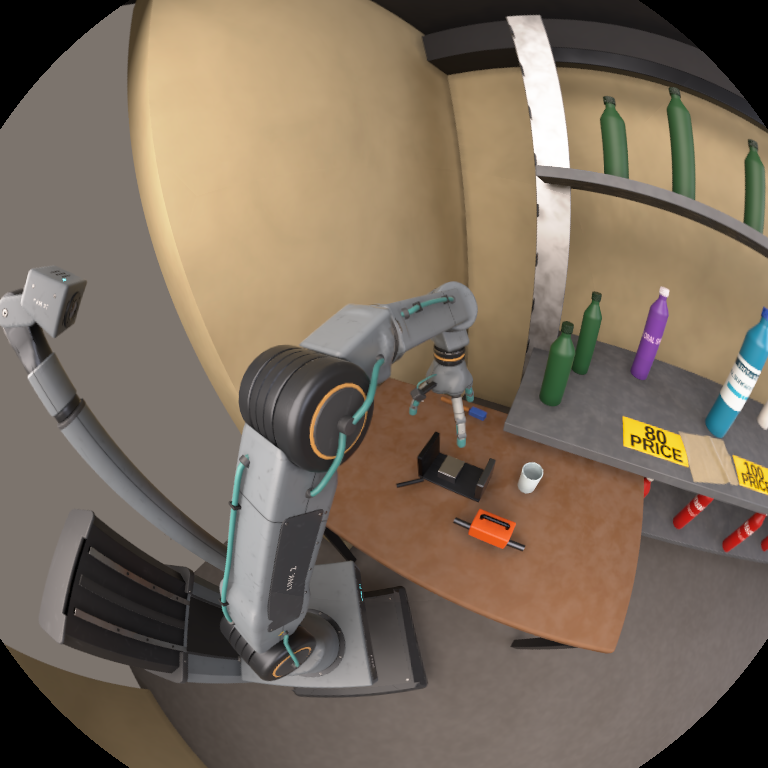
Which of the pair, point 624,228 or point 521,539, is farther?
point 624,228

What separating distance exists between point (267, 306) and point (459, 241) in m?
1.202

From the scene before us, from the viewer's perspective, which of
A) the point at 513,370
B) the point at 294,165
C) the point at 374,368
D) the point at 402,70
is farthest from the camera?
the point at 513,370

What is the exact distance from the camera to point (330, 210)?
655mm

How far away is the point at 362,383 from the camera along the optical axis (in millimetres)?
237

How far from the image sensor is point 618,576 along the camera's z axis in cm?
36.4

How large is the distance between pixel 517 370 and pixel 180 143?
1.976 metres

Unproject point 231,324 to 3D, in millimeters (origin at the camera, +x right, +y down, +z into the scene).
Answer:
(-336, -131, 540)

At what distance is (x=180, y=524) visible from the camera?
313mm

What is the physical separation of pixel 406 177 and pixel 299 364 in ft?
3.352

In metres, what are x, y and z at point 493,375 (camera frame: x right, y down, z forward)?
(0.779, -0.060, 1.873)

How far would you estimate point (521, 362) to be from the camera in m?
1.676

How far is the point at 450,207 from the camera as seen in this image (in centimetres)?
119.2

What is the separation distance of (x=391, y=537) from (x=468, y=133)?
71.07 inches

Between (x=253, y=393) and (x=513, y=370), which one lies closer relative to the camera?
(x=253, y=393)

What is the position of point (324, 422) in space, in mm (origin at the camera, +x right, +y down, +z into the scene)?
(-45, 29, 206)

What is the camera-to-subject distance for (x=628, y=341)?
1.130m

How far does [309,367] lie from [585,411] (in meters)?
0.833

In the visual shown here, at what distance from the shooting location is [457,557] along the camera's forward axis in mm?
524

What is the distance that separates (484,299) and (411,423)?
1.100m

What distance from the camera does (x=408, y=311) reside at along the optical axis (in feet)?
0.978

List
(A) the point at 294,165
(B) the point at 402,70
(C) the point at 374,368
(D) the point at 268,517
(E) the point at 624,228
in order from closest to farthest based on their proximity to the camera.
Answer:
(D) the point at 268,517 < (C) the point at 374,368 < (A) the point at 294,165 < (B) the point at 402,70 < (E) the point at 624,228

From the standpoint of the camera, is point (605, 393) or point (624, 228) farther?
point (624, 228)
